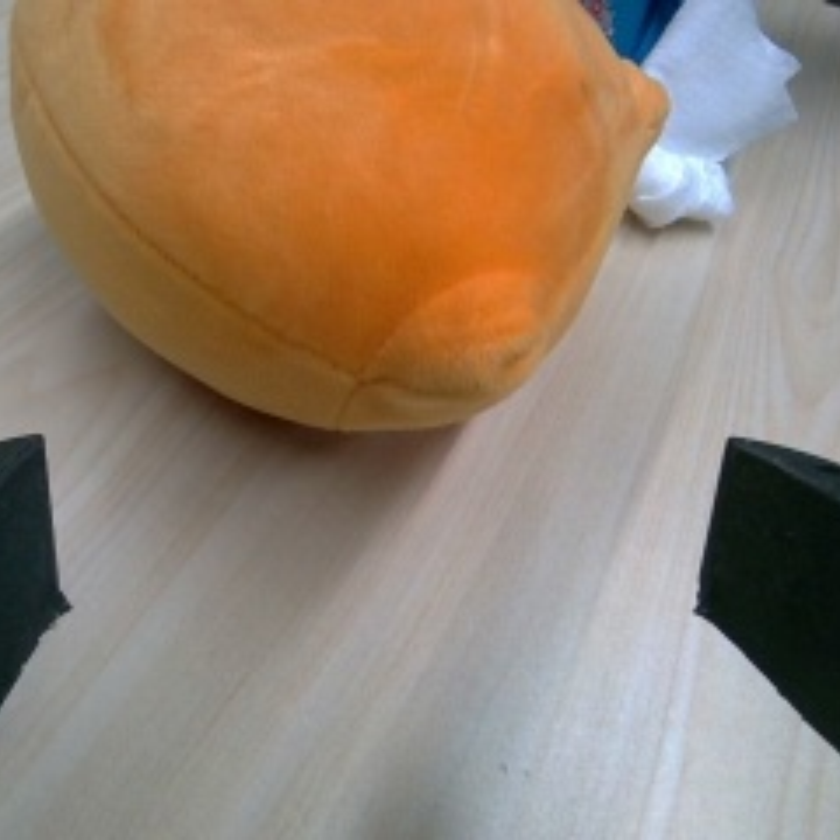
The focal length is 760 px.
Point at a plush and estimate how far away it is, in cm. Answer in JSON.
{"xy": [323, 194], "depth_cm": 12.3}
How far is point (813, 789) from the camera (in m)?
0.149
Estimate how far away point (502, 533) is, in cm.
18.0
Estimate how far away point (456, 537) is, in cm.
17.9
